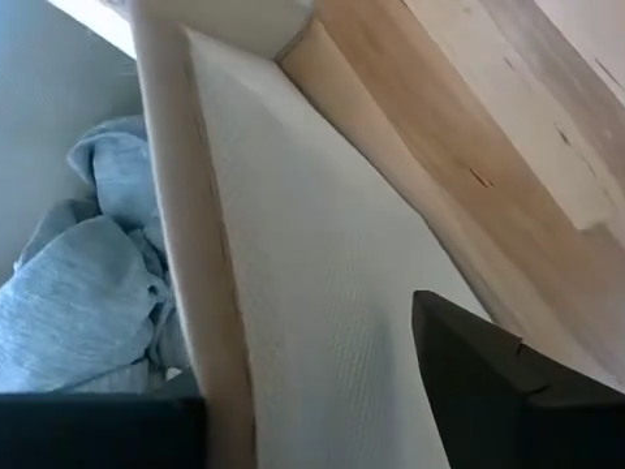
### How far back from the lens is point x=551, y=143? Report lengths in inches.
8 inches

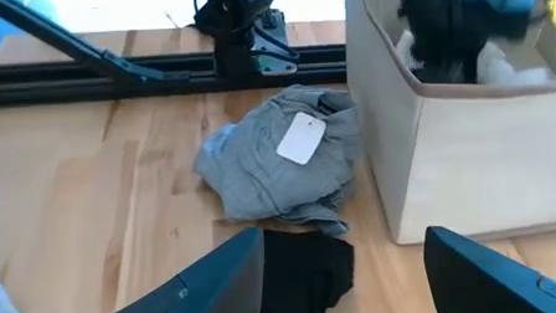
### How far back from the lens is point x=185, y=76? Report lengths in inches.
22 inches

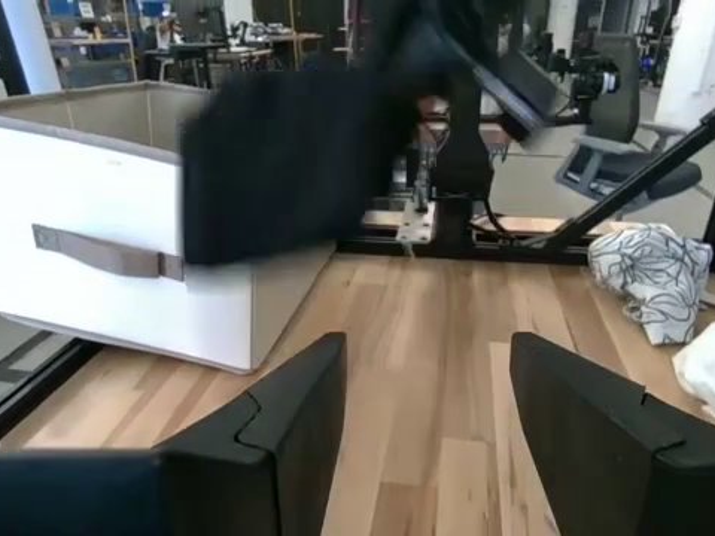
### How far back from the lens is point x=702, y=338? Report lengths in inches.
17 inches

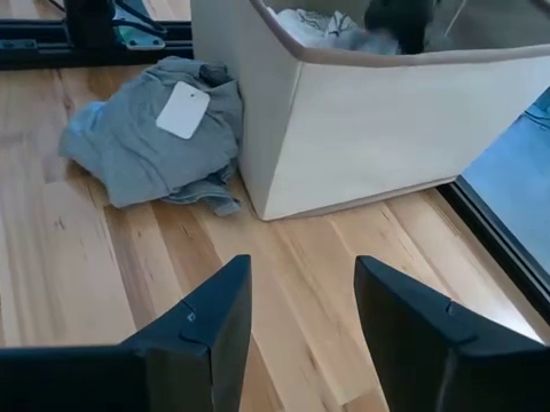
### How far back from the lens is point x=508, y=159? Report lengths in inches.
83 inches

